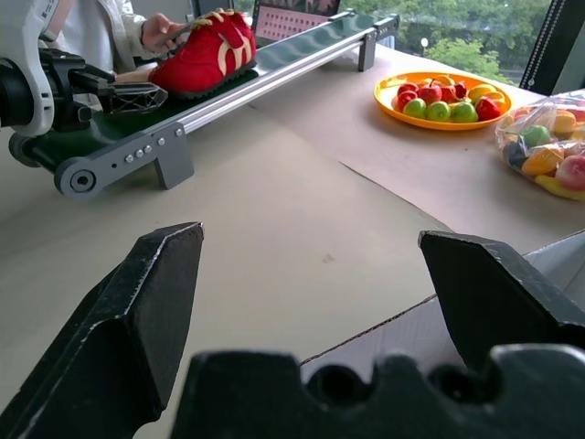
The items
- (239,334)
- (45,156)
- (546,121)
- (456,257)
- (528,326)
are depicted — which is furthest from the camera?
(546,121)

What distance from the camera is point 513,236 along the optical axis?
1.060ft

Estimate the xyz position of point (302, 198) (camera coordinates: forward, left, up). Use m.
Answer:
(0.383, -0.015, 0.022)

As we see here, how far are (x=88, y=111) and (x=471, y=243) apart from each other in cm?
34.7

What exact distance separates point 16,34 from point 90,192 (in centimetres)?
13.0

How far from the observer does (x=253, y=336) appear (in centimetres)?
25.1

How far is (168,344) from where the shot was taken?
0.072 meters

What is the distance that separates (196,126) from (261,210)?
0.437 feet

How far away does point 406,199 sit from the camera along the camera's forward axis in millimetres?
375

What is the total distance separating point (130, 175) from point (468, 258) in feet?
1.359

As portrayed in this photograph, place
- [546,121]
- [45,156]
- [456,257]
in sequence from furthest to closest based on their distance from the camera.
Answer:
[546,121] > [45,156] > [456,257]

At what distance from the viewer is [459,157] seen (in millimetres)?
434

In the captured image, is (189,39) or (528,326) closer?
(528,326)

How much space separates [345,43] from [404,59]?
162 mm

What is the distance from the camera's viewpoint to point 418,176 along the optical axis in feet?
1.334

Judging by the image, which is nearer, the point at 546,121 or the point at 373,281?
the point at 373,281

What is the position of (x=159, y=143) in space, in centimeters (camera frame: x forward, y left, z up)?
(37.0, 13.2, 7.9)

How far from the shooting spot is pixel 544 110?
40.8cm

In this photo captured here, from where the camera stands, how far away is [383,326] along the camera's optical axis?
186 mm

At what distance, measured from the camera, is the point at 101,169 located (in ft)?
1.074

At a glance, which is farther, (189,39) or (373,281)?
(189,39)

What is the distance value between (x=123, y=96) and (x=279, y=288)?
0.777ft

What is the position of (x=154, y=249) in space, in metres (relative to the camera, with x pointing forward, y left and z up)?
(0.073, 0.027, -0.006)
